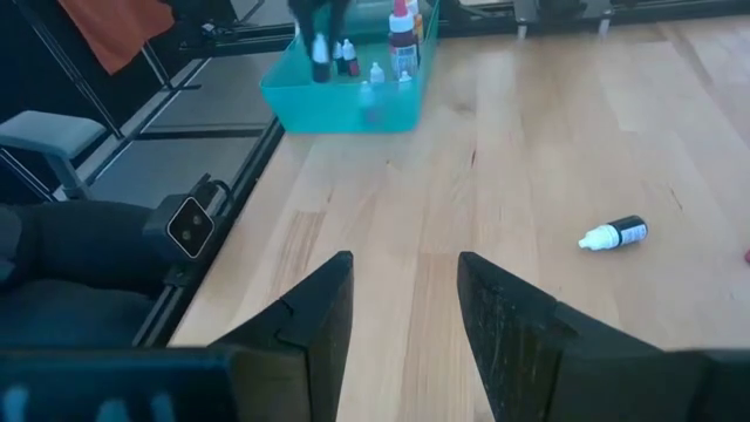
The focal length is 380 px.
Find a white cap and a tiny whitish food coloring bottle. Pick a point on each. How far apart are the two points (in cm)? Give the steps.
White cap: at (347, 48), depth ≈ 52.1 cm
Tiny whitish food coloring bottle: at (624, 232), depth ≈ 28.2 cm
Gap across the image ≈ 32.6 cm
Depth gap = 52.1 − 28.2 = 23.9 cm
Straight-line distance = √(gap across the image² + depth gap²) = √(32.6² + 23.9²) = 40.4 cm
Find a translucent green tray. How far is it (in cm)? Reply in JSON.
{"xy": [316, 107], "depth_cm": 43.3}
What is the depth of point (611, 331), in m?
0.064
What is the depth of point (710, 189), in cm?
31.5
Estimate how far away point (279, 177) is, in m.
0.419
